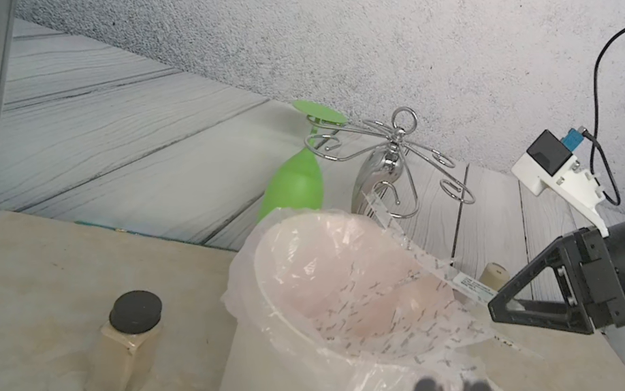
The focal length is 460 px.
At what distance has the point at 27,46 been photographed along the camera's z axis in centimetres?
65.8

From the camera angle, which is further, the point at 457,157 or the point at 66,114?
the point at 457,157

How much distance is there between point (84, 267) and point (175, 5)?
336mm

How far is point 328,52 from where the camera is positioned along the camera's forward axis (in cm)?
68.3

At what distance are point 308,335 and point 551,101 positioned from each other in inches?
24.46

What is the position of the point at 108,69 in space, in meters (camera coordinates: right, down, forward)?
(-0.252, -0.159, 0.678)

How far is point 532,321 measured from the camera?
33.2 centimetres

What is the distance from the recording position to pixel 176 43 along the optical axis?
0.674 m

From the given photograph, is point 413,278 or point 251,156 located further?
point 251,156

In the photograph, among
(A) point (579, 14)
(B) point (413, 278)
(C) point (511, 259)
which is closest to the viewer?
(B) point (413, 278)

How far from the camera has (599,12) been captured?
65.1 cm

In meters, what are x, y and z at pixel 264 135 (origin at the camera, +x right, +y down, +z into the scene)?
(-0.063, -0.085, 0.730)

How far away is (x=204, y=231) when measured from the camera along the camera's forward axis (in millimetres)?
800

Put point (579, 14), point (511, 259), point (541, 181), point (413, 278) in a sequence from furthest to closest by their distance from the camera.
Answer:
point (511, 259) → point (579, 14) → point (413, 278) → point (541, 181)

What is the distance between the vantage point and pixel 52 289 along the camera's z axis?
663 mm

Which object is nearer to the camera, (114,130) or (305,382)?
(305,382)

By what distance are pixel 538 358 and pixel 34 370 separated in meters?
0.730

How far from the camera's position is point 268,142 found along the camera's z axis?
0.735 m

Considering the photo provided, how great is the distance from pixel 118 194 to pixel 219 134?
0.162 meters

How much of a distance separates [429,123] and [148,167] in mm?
426

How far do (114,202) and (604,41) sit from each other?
81.9cm

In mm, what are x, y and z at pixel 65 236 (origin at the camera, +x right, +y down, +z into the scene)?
(-313, 44, 737)

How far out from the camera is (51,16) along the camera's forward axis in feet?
2.145
